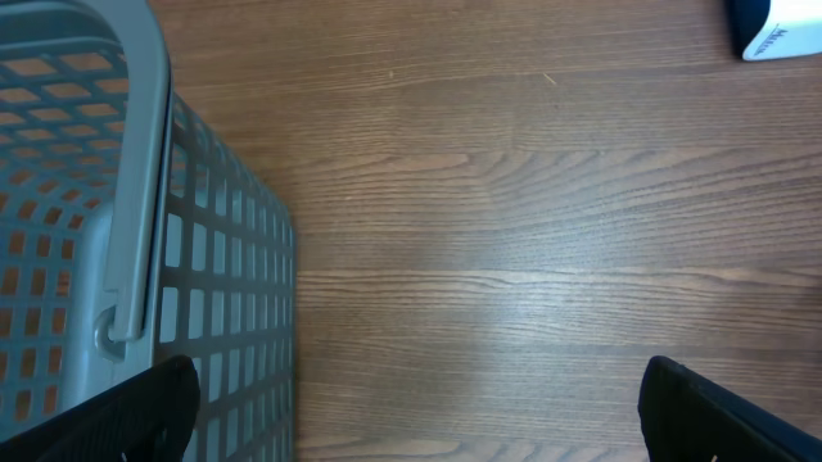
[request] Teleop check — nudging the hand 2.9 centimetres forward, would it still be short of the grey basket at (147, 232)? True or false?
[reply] true
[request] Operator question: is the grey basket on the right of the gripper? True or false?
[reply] false
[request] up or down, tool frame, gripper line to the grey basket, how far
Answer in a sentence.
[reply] In the wrist view, the vertical jog that puts the tool tip in line with the grey basket is 0.3 centimetres up.
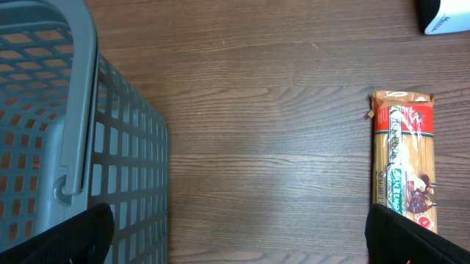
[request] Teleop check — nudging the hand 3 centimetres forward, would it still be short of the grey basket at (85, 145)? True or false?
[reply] true
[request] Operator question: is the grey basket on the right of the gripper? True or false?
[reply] false
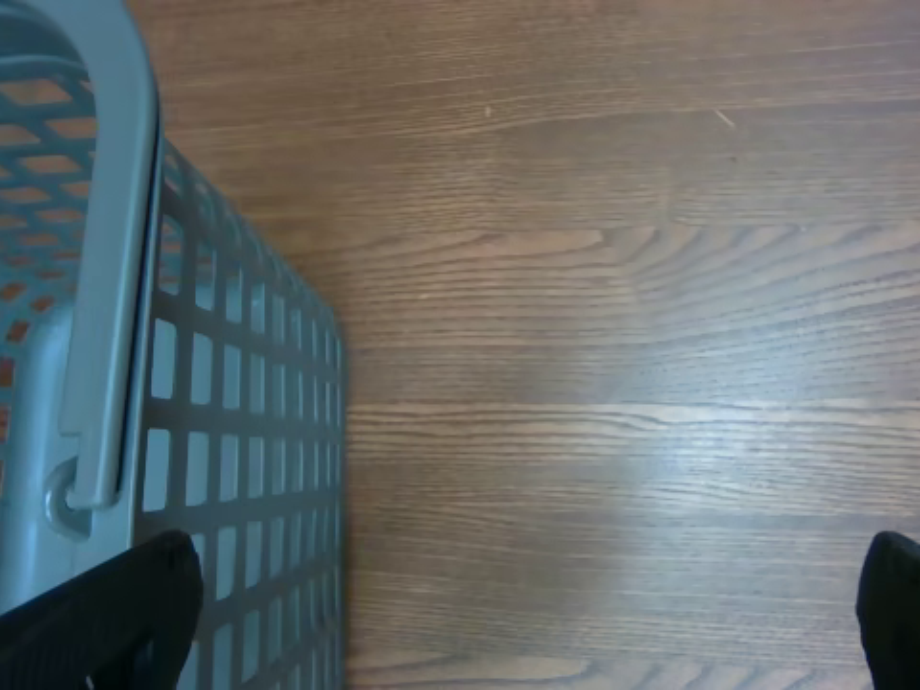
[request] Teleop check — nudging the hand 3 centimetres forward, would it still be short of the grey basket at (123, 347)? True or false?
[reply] true
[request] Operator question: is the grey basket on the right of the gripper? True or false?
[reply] false
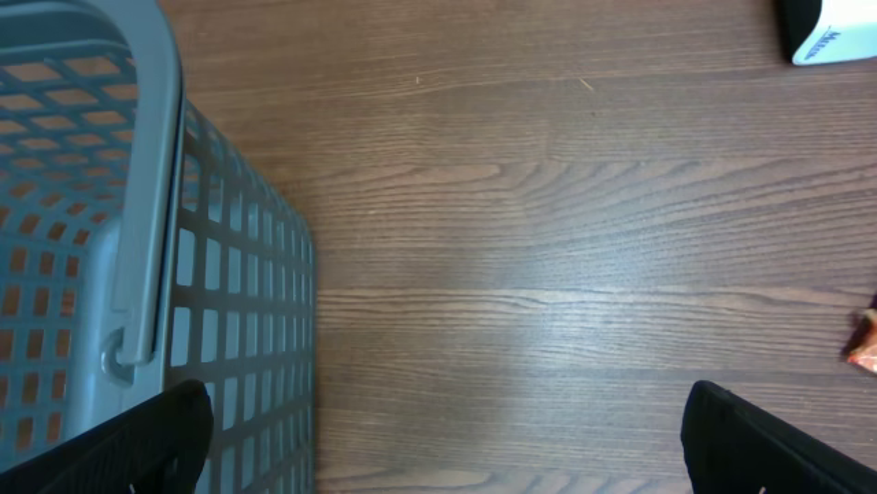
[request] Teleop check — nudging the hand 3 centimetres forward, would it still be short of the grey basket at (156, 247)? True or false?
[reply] true
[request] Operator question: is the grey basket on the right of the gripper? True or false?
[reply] false
